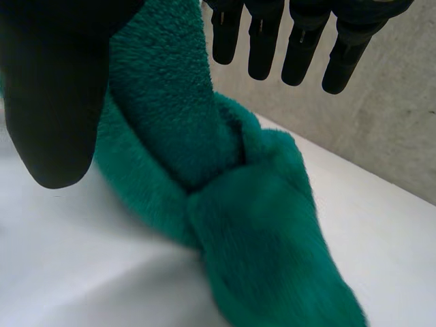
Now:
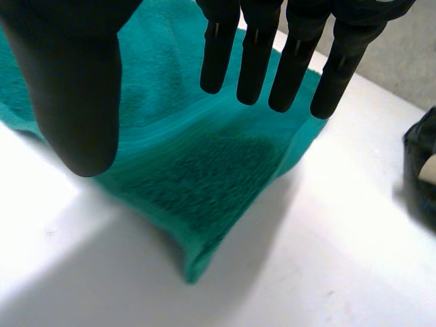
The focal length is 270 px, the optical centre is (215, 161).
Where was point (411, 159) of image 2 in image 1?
out of view
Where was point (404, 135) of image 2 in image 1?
out of view
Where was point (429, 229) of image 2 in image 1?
out of view
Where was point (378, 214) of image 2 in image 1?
out of view
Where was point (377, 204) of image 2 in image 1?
out of view
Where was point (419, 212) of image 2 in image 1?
out of view
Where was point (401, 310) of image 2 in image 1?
out of view
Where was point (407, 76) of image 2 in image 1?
out of view
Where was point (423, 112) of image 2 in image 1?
out of view
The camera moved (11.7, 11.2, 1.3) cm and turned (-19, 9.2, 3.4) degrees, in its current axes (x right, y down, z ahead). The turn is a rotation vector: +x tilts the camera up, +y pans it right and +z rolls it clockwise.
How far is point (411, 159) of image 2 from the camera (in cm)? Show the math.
In image 1: out of view, so can't triangulate
Depth ≈ 30.1 cm
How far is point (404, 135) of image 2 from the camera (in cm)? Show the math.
In image 1: out of view, so can't triangulate
Depth ≈ 36.2 cm
